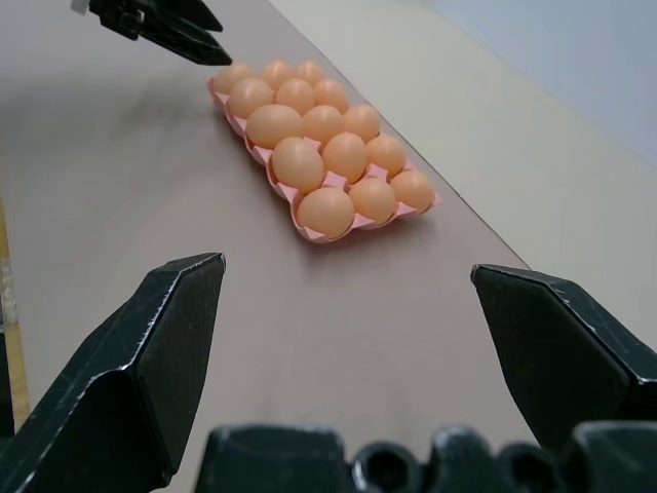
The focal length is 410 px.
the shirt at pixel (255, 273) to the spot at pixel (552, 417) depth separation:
not found
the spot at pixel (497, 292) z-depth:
92 millimeters
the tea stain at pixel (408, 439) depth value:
not visible
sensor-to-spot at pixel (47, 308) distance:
242 millimeters
